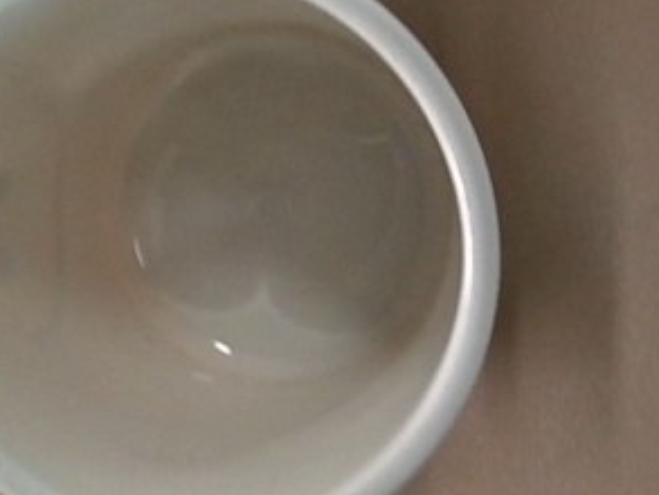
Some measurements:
* **white mug (x, y):** [187, 246]
* **more remote of the point at [43, 493] and the point at [570, 178]:** the point at [570, 178]
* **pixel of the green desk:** can't see any green desk
